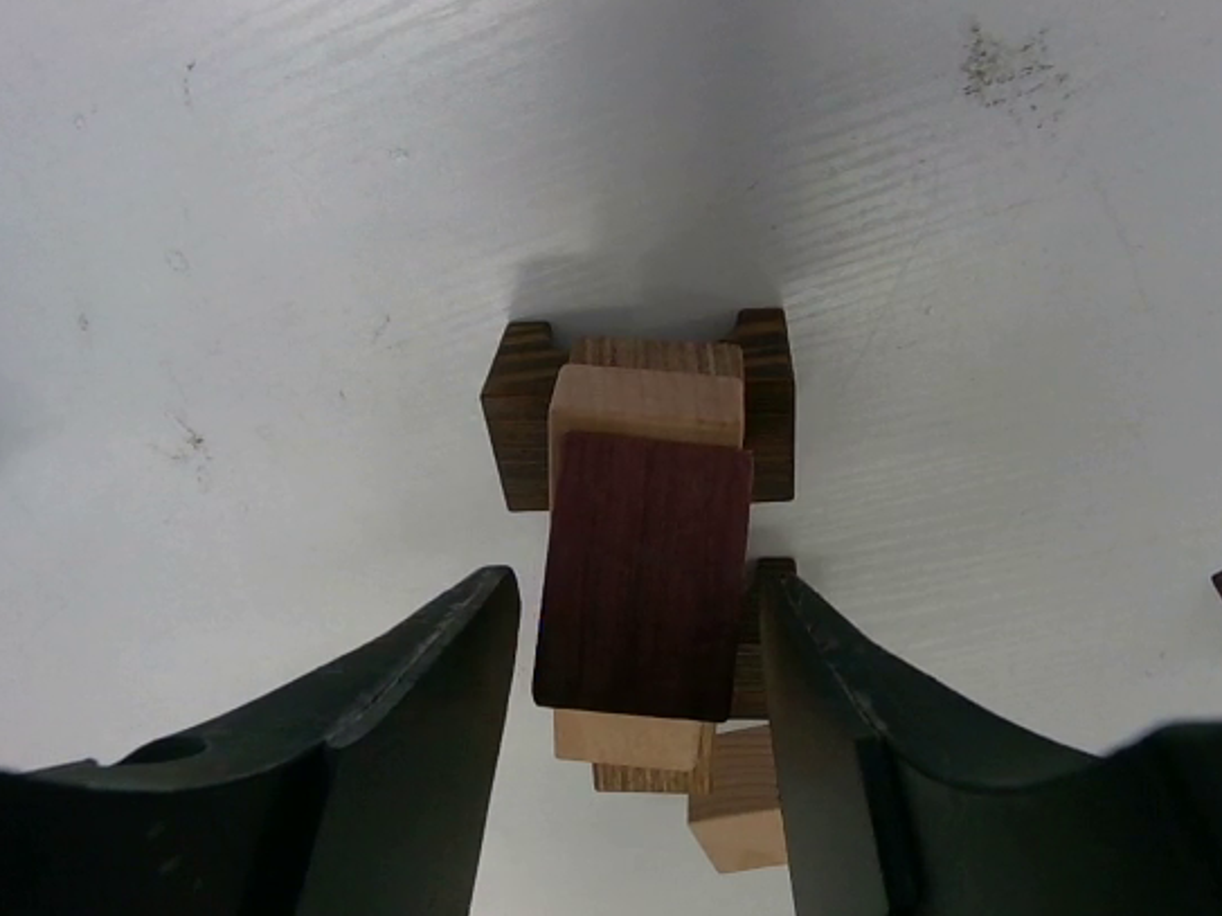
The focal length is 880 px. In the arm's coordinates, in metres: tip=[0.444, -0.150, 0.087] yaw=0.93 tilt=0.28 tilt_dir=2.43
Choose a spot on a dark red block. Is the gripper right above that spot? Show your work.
Dark red block: at (651, 514)
Spot straight below the gripper: (638, 588)
Error right in the image ≈ 0.002 m
Error up in the image ≈ 0.020 m
Image right, in the arm's axes = (cos(yaw), sin(yaw)) = (cos(0.93), sin(0.93)) = (0.598, 0.802)
Image up, in the arm's axes = (-sin(yaw), cos(yaw)) = (-0.802, 0.598)
Move = error right × image right + error up × image up = 0.002 × (0.598, 0.802) + 0.020 × (-0.802, 0.598) = (-0.015, 0.014) m
Goal = tip + move = (0.444, -0.150) + (-0.015, 0.014) = (0.429, -0.136) m
Distance to move = √((-0.015)² + 0.014²) = 0.021 m
Lined up (within 0.02 m)? 0.021 ≥ 0.02, so no
